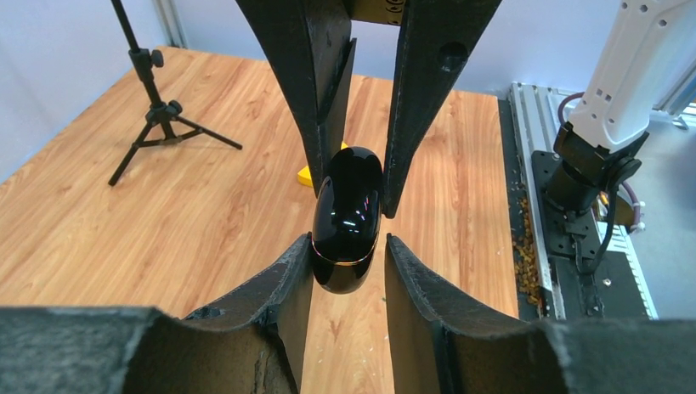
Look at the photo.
The depth gap between the point at [334, 144] and the farther point at [636, 148] is 25.9 centimeters.
Along the camera's viewing axis, the point at [412, 284] is 9.4 centimeters out.
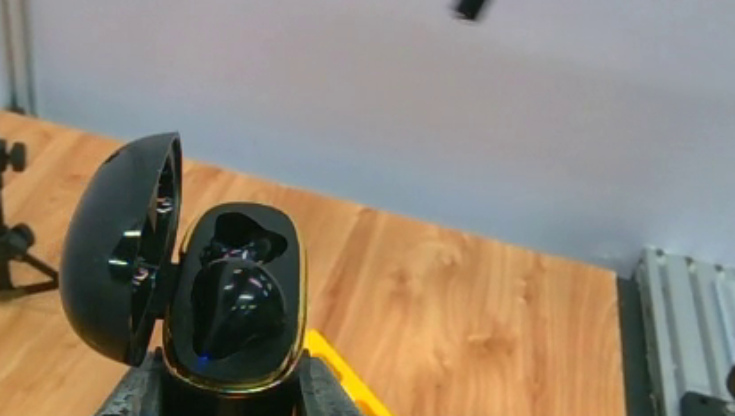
The depth gap between the point at [523, 359] and the farther point at [557, 159] is 14.2 centimeters.
Along the camera's viewing axis, the point at [694, 386] is 70.2 centimeters out.
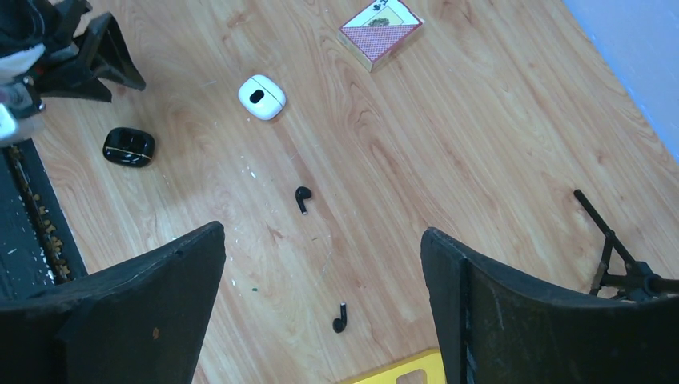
The depth gap between the point at [191, 295] and the farther point at [409, 338] is 27.3 centimeters.
Along the camera's viewing axis, the point at [570, 219] is 42.3 centimeters out.
